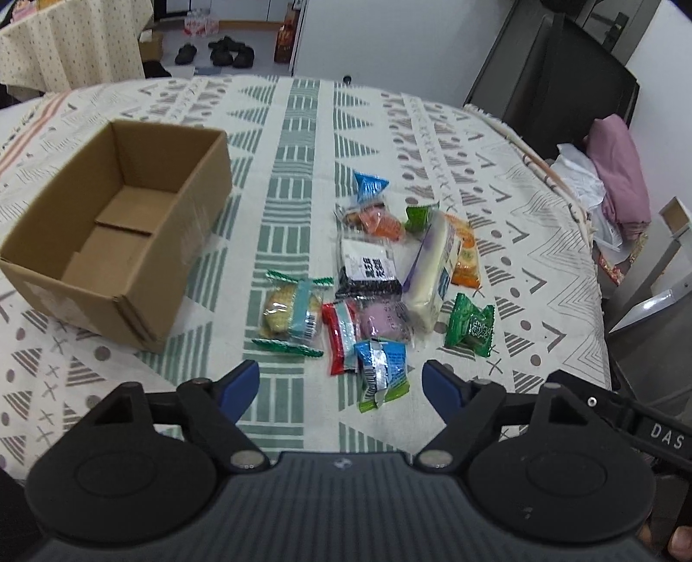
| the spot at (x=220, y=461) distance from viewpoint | 5.8 centimeters |
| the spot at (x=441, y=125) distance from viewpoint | 54.5 centimeters |
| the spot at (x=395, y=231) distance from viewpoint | 35.4 centimeters |
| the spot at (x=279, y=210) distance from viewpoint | 35.5 centimeters |
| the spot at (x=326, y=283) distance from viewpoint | 30.4 centimeters |
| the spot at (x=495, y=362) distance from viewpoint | 30.4 centimeters |
